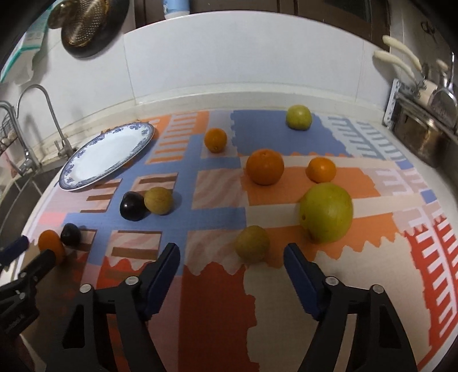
Does nudging the small yellowish fruit at pixel column 252, row 243 on its right side, as the camera sees it, move it closer or farther, relative to the large green fruit at pixel column 326, row 213?
Answer:
farther
If the large green fruit at pixel column 326, row 213 tows the small yellowish fruit at pixel column 252, row 243 behind it, which way is the pair heading in the image, right or left?
Answer:
right
